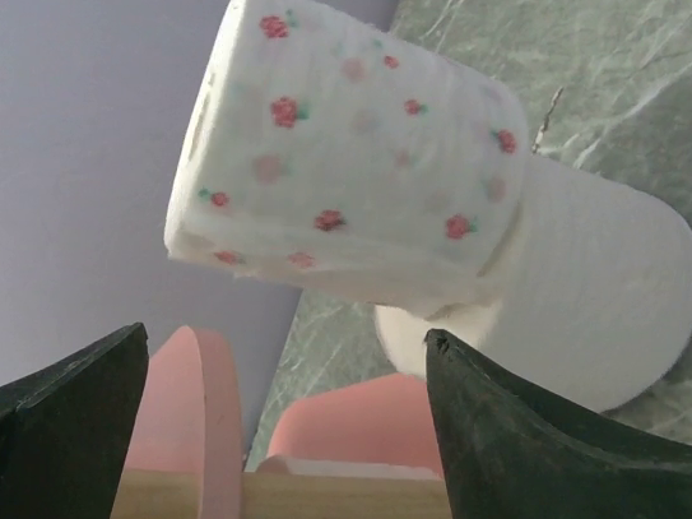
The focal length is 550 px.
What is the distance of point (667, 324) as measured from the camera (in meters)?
0.236

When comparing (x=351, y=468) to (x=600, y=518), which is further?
(x=351, y=468)

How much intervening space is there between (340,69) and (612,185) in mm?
119

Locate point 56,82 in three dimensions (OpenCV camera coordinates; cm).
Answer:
(-30.0, -18.4, 55.2)

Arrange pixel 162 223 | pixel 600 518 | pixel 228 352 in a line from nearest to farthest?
pixel 600 518 < pixel 228 352 < pixel 162 223

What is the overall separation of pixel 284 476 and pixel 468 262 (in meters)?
0.112

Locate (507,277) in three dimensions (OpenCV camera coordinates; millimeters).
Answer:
(57, 6, 200)

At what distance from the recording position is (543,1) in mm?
381

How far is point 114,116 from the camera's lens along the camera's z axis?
58.3 cm

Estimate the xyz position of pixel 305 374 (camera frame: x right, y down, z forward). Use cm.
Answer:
(-4.7, 12.9, 61.8)

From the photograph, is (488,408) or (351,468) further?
(351,468)

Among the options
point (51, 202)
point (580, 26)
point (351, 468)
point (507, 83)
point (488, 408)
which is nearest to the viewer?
point (488, 408)

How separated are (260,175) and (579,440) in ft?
0.374

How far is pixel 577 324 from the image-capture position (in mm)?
219

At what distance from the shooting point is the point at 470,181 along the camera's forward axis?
0.606 feet

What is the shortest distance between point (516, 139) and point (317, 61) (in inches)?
2.94

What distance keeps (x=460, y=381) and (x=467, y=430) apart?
0.033ft

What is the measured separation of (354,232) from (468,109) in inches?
2.19

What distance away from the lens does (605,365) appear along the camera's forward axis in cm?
24.0

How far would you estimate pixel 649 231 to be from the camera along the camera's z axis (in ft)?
0.725

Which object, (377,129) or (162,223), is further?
(162,223)

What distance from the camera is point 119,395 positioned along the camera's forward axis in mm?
124

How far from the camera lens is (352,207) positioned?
0.174 m
